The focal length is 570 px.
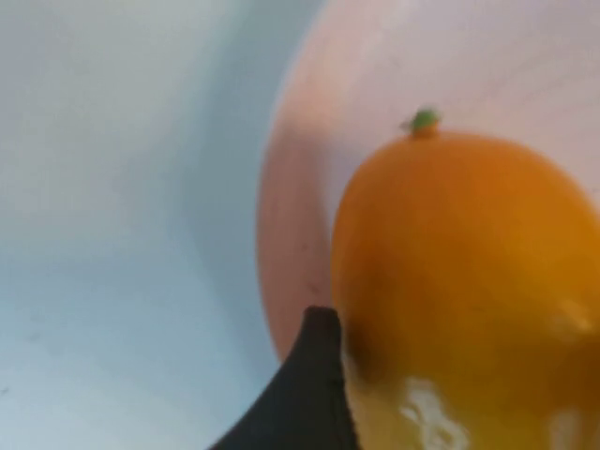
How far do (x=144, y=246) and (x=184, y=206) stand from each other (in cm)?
1.9

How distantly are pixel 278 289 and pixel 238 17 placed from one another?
0.08 metres

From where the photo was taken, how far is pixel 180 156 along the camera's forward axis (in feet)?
0.58

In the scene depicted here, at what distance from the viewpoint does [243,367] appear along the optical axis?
19.1 centimetres

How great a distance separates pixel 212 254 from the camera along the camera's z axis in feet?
0.60

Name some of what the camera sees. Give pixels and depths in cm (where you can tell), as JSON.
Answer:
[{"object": "pink plate", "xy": [309, 187], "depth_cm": 17.0}, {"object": "fruit", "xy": [469, 281]}]

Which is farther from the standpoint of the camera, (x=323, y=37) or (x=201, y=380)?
(x=201, y=380)

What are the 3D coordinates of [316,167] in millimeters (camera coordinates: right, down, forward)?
(6, -21, 168)

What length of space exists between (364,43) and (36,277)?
13.2 centimetres

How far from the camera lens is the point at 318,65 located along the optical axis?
15.6cm

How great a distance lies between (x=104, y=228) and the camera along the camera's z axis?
0.615 feet

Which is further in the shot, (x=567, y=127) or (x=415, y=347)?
(x=567, y=127)

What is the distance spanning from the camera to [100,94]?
0.18 metres

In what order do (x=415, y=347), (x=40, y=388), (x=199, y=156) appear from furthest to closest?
1. (x=40, y=388)
2. (x=199, y=156)
3. (x=415, y=347)

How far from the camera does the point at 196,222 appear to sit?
0.598 ft

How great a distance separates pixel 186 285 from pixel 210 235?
0.063 ft

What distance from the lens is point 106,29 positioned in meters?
0.17

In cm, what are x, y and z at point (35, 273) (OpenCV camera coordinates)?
(-8.9, 1.2, 19.5)
